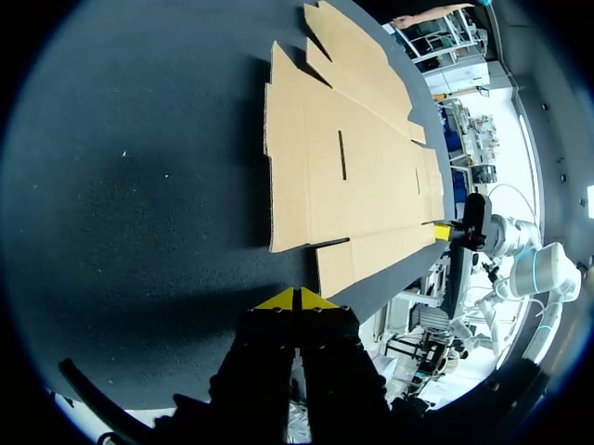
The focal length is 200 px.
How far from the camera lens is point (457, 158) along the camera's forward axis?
9.809 feet

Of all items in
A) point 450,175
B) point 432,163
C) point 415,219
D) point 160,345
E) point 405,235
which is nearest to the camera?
point 160,345

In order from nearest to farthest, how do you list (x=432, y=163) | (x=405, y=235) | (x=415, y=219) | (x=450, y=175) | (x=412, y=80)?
1. (x=405, y=235)
2. (x=415, y=219)
3. (x=432, y=163)
4. (x=412, y=80)
5. (x=450, y=175)

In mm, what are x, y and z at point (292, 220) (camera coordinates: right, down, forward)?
(-3, 1, 113)

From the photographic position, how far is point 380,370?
1.440 metres

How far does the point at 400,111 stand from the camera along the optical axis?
254 millimetres

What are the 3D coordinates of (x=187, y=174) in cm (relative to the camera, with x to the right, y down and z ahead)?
(-5.6, -2.2, 8.6)

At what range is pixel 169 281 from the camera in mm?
79

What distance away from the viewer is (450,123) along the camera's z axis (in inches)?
115.78

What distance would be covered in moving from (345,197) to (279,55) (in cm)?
12.1

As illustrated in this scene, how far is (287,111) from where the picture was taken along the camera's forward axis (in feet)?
0.362

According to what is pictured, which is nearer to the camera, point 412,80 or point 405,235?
point 405,235

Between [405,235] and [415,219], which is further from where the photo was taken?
[415,219]

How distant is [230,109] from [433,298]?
165.4 centimetres

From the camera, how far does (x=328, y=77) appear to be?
14.9 cm

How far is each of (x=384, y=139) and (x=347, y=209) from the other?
119 millimetres

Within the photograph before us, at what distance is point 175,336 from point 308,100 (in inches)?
7.12

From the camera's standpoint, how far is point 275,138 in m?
0.102

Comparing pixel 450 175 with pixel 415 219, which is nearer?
pixel 415 219

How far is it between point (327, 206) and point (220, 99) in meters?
0.102

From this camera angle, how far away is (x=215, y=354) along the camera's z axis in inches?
3.47

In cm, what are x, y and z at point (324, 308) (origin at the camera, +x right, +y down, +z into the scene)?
(1.2, 4.2, 8.3)

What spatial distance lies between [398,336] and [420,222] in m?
2.034
